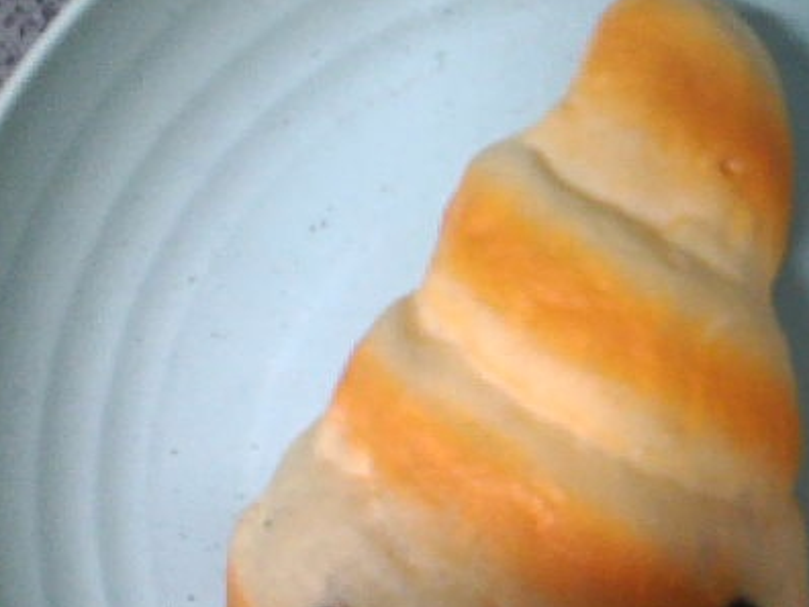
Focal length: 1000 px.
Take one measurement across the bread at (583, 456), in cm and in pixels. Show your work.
True span: about 6.1 cm
Endpoints: (279, 468), (800, 449)
Apparent span = sqrt((800 - 279)^2 + (468 - 449)^2) = 521 px
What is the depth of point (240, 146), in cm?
14.6
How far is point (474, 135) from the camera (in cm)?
14.4
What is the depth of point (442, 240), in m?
0.115
